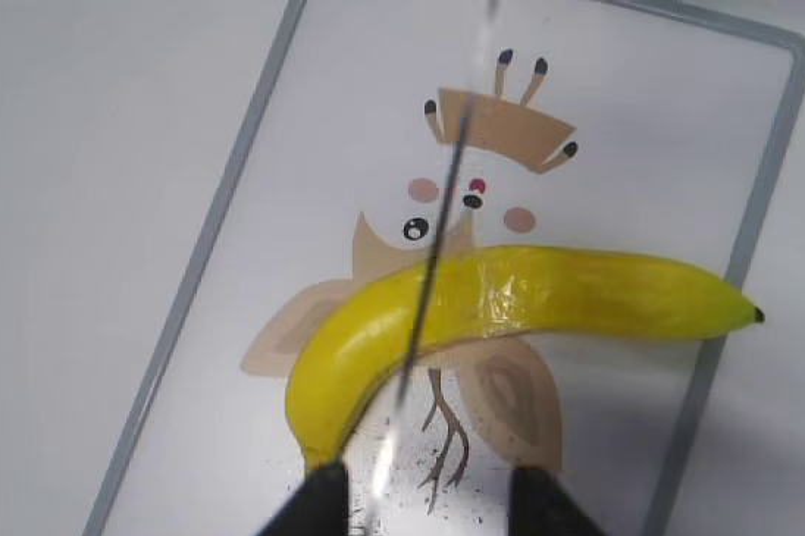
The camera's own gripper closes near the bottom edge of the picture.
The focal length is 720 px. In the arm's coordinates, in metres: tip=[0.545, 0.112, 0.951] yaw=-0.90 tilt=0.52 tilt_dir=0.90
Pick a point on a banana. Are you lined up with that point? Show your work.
Banana: at (531, 294)
Spot straight below the gripper: (479, 472)
Gap right in the image ~ 0.020 m
Gap up in the image ~ 0.067 m
Image right, in the arm's axes = (cos(yaw), sin(yaw)) = (cos(-0.90), sin(-0.90)) = (0.622, -0.783)
Image up, in the arm's axes = (-sin(yaw), cos(yaw)) = (0.783, 0.622)
Move = gap right * image right + gap up * image up = 0.020 * (0.622, -0.783) + 0.067 * (0.783, 0.622) = (0.065, 0.026) m
Target = tip + move = (0.545, 0.112) + (0.065, 0.026) = (0.610, 0.138) m
Length of the move = sqrt(0.065**2 + 0.026**2) = 0.070 m
Lined up (within 0.02 m)? 0.070 >= 0.02, so no
